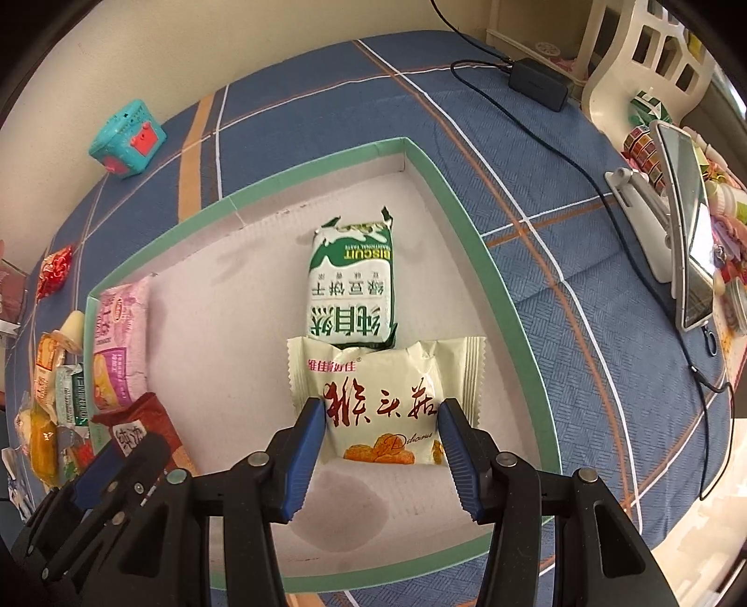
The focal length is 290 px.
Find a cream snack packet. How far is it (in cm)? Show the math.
Location: (382, 397)
Opposite edges: (386, 349), (386, 462)
Size in pixels = 462 - 349 = 113 px
True size ≈ 4.9 cm
Distance = focal length · true size / size in pixels = 290 · 4.9 / 113 = 12.6 cm
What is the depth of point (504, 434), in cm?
13.0
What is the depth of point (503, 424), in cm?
13.1
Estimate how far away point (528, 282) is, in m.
0.152
